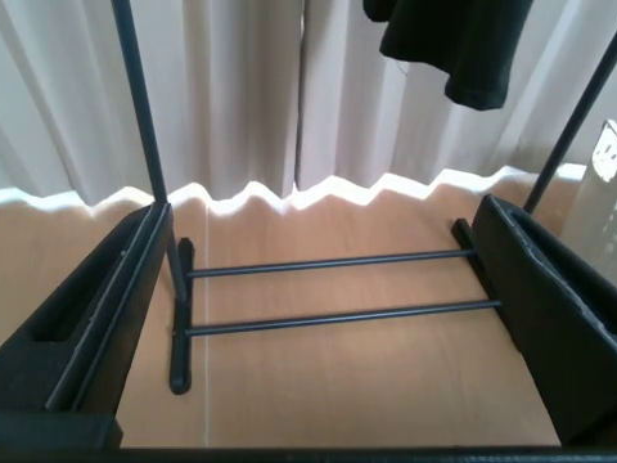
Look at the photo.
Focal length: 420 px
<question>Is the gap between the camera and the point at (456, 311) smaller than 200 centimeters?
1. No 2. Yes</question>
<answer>2.</answer>
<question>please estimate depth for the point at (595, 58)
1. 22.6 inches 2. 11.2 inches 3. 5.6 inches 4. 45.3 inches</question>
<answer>4.</answer>
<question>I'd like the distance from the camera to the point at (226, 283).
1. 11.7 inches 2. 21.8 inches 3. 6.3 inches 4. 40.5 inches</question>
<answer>4.</answer>
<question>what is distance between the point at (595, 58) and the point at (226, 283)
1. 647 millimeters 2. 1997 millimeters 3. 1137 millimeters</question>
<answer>3.</answer>
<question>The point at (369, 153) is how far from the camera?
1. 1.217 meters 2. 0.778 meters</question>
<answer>1.</answer>
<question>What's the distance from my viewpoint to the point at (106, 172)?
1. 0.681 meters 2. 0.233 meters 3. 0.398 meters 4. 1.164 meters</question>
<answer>4.</answer>
